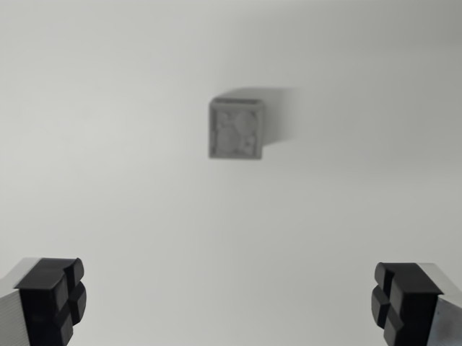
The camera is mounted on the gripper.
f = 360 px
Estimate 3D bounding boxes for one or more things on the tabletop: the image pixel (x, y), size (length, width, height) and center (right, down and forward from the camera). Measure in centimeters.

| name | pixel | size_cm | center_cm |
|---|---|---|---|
| gray cube | [236, 129] | [5.5, 5.2, 5.2] | [0.6, -4.9, 38.0] |

